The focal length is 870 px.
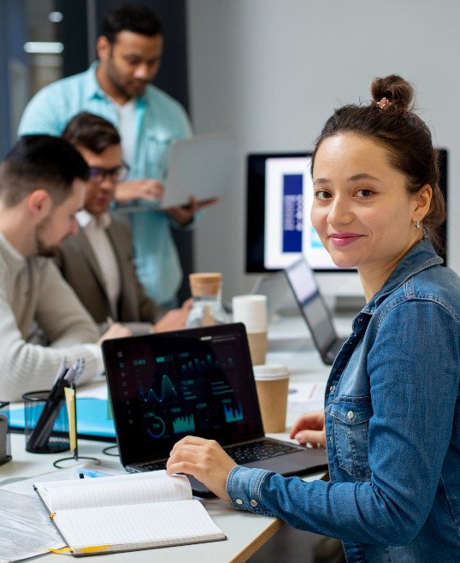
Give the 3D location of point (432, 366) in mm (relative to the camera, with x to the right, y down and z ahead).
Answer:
(249, 105, 1068)

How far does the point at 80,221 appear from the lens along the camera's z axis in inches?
122

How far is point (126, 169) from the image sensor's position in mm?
3168

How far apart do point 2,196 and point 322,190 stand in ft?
4.48

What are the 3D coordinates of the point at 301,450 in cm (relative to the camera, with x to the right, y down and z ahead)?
(13, 30, 153)

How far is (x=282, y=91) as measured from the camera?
4025mm

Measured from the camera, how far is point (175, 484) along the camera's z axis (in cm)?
128

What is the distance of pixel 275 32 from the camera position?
13.2 ft

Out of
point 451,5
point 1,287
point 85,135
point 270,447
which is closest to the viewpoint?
point 270,447

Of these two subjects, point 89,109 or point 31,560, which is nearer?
point 31,560

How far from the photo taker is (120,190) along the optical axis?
3.29 metres

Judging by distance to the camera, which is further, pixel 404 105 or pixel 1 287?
pixel 1 287

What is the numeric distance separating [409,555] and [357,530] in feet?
0.32

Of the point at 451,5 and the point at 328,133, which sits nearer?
the point at 328,133

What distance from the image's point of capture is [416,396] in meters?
1.06

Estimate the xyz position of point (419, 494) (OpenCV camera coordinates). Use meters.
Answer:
(0.23, 0.26, 1.06)

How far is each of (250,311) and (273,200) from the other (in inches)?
33.5

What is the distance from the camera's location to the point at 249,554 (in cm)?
114

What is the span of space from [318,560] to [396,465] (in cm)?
70

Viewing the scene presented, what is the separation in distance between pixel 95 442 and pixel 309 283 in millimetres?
1089

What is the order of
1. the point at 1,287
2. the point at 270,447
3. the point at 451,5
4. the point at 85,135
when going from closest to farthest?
the point at 270,447, the point at 1,287, the point at 85,135, the point at 451,5

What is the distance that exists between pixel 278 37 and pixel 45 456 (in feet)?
9.57

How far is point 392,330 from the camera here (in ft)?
3.60
